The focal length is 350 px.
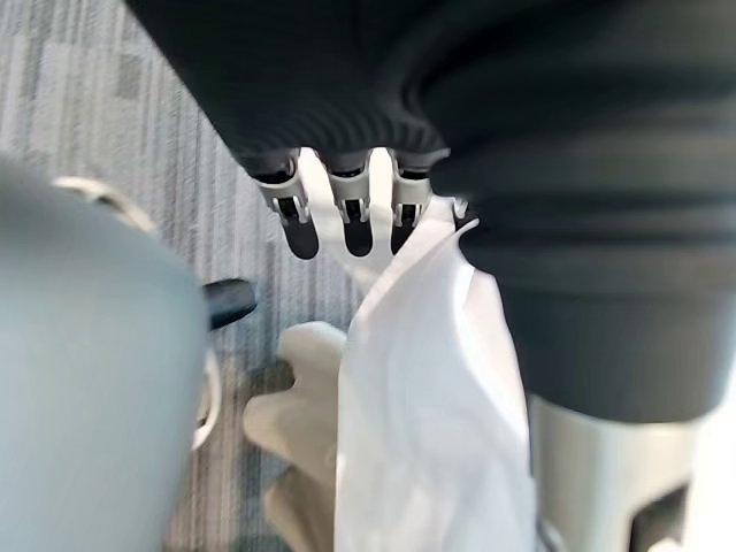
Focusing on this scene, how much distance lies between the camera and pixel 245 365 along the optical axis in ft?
1.72

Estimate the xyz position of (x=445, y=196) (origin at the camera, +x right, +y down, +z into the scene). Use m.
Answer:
(0.014, -0.018, 0.070)

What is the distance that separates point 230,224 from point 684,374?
1.777 feet

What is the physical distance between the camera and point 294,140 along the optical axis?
8.4 centimetres

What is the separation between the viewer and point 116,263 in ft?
0.62

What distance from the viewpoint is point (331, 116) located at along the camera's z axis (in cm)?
7.3

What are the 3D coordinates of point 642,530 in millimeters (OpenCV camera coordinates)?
(49, 45, 64)

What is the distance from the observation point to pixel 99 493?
0.539 feet

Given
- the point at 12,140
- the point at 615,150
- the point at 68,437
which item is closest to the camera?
the point at 615,150

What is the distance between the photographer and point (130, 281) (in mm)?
194

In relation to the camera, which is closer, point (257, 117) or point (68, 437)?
point (257, 117)

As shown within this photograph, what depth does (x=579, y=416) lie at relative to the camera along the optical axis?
0.06 m

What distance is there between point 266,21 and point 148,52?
59.9 cm

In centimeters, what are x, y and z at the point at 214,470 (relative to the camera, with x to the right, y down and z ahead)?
(-23.9, 27.0, 51.2)

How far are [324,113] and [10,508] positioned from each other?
0.18 m

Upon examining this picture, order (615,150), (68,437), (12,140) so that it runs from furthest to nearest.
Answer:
(12,140)
(68,437)
(615,150)

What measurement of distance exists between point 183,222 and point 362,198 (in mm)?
436

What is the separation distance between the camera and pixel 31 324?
14.2 cm

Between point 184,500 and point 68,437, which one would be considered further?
point 184,500

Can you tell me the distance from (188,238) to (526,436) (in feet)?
1.62

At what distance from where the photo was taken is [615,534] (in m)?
0.07

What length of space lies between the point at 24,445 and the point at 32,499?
22 mm

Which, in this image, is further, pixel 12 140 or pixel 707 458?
pixel 12 140
